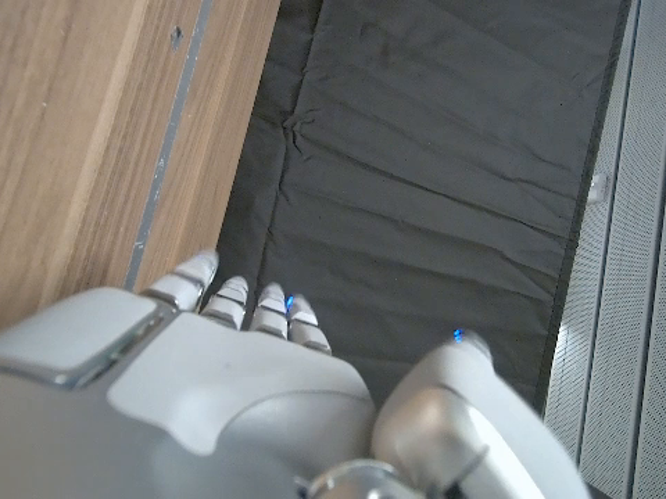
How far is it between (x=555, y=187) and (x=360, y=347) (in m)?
0.632

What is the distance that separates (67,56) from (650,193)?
1941mm

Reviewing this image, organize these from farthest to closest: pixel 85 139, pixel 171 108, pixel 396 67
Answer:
pixel 396 67 > pixel 171 108 > pixel 85 139

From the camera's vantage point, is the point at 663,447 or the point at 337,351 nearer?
the point at 337,351

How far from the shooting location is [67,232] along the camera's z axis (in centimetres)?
16.3

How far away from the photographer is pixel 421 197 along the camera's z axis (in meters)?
0.717

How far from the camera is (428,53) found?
738 mm

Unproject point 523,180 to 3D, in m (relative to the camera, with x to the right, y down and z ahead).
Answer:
(0.477, -0.158, 0.789)

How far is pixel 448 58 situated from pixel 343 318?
62.0 cm

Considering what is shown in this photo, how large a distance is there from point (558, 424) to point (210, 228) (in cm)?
174.8

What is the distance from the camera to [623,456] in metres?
1.180

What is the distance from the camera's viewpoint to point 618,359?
1290mm

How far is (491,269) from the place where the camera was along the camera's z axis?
759 mm

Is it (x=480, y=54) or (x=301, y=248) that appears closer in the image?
(x=301, y=248)

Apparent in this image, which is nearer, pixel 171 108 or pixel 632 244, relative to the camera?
pixel 171 108

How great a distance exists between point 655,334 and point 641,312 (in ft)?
0.298

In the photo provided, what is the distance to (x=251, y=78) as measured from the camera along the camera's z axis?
46.2 cm

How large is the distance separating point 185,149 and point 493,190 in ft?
2.358

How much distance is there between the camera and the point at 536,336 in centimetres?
78.7

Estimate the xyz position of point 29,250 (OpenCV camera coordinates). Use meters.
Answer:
(-0.143, 0.000, 0.141)

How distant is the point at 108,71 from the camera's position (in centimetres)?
16.5

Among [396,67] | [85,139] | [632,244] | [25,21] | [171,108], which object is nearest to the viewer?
[25,21]

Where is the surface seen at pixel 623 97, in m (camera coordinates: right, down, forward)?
(1.470, -0.709, 1.616)
